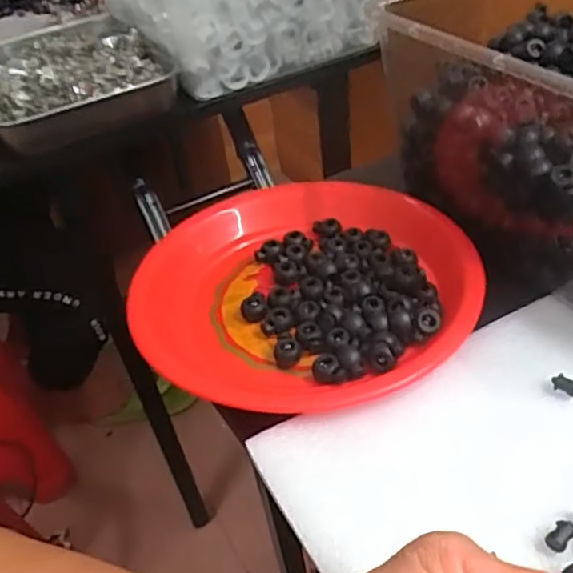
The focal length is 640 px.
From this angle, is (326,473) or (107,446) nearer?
(326,473)

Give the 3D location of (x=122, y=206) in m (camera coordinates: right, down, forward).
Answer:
(-0.213, -0.101, 0.864)

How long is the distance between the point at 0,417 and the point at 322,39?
0.794 meters

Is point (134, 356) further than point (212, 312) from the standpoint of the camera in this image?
Yes

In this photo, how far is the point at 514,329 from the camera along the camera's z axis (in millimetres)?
393

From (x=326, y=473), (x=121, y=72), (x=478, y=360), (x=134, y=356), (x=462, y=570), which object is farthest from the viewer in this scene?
(x=134, y=356)

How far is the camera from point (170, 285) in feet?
1.478

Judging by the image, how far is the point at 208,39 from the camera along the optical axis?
67.7 centimetres

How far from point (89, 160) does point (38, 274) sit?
290 millimetres

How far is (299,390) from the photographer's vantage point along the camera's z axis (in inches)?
14.40

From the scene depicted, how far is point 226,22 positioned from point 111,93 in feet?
0.448

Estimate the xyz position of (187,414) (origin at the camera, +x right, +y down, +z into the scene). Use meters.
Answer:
(-0.202, 0.267, 1.307)

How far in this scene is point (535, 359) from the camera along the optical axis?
369mm

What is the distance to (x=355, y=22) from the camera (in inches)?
30.03

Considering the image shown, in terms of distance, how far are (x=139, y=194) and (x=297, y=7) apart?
0.969ft

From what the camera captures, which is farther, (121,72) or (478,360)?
(121,72)

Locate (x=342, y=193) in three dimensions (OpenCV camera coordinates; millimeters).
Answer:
(44, -70, 500)

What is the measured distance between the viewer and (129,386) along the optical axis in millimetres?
1354

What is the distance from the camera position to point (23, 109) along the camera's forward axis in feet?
2.141

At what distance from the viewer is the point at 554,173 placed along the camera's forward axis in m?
0.373

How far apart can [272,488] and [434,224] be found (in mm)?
234

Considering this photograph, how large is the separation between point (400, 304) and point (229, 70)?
1.350ft

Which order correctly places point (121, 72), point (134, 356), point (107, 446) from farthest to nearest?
point (107, 446)
point (134, 356)
point (121, 72)
